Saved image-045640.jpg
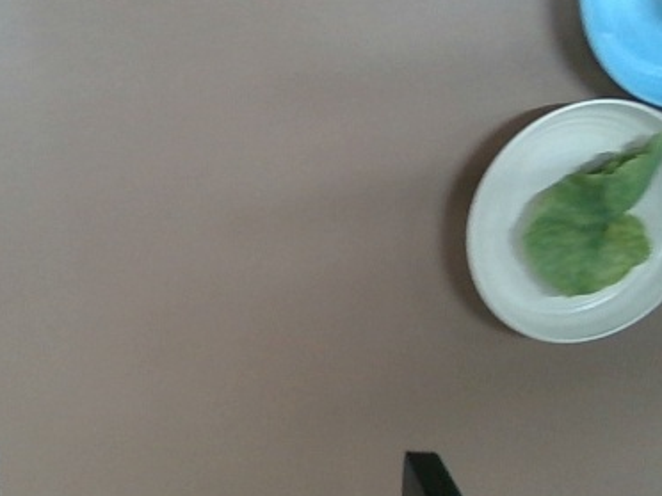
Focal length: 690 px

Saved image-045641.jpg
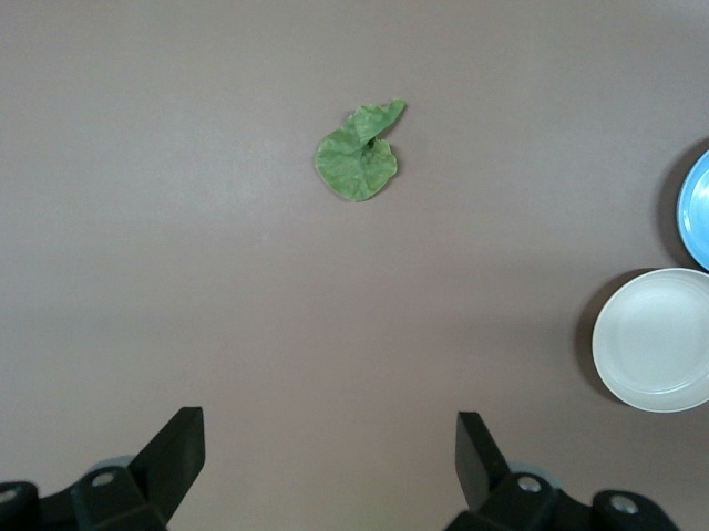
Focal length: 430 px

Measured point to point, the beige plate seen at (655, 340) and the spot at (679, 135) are 0.274 m apart.
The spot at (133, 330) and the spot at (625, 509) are 0.662 m apart.
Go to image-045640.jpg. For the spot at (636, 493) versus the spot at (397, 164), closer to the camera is the spot at (397, 164).
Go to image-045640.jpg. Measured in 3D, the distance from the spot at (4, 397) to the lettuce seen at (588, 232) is 0.483 m.
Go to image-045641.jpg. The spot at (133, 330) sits 0.628 m from the camera.
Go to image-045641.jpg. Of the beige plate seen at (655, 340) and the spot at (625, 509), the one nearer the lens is the spot at (625, 509).
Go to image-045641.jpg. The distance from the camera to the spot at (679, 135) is 0.554 m.
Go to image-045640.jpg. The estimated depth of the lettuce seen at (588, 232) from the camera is 0.578 m.
